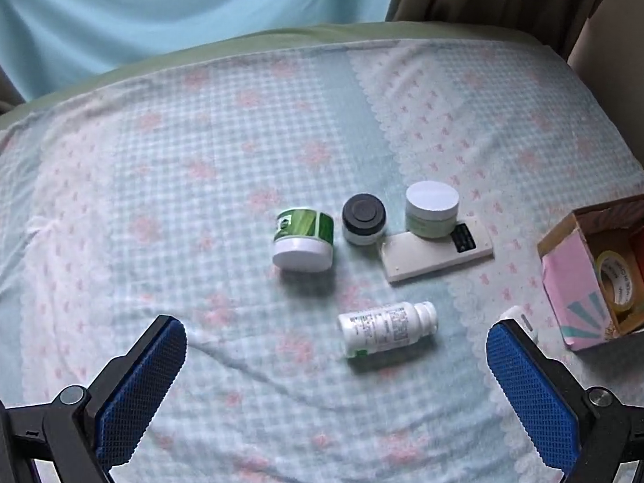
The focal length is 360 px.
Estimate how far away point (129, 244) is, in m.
0.42
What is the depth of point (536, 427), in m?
0.07
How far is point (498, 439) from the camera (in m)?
0.33
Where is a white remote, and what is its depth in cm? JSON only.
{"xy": [407, 254], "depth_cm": 43.3}
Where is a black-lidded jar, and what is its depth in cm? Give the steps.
Position in the image: (365, 213)
Endpoints: (364, 193), (364, 245)
Span in pixels = 245 - 193 = 52 px
Actual span ≈ 6.2 cm
Depth = focal length * actual span / span in pixels = 360 * 6.2 / 52 = 42.9 cm
